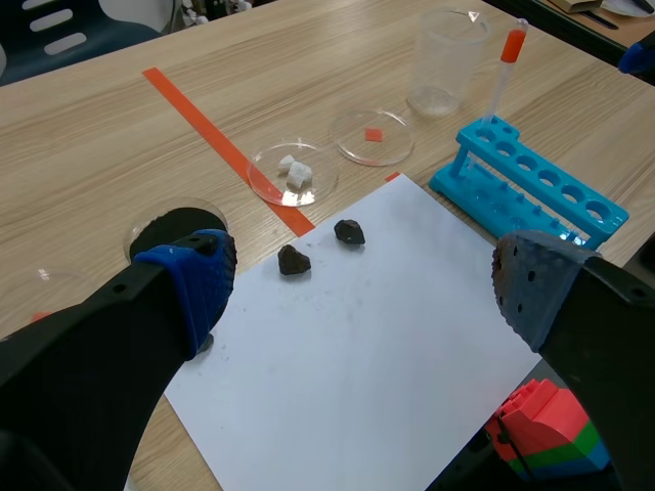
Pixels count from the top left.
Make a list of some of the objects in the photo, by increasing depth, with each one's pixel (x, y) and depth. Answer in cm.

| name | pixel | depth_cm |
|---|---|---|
| colorful toy block | [553, 434] | 24.1 |
| white paper sheet | [370, 368] | 30.2 |
| clear petri dish | [39, 293] | 32.1 |
| black rock | [291, 261] | 33.4 |
| black rock | [348, 231] | 35.5 |
| clear petri dish | [168, 221] | 36.8 |
| white cube | [299, 175] | 39.7 |
| blue test tube rack | [476, 181] | 40.2 |
| white cube | [285, 164] | 40.5 |
| clear petri dish | [265, 178] | 41.0 |
| clear plastic beaker | [450, 42] | 41.6 |
| clear petri dish | [367, 137] | 45.6 |
| dark blue chair | [27, 57] | 100.2 |

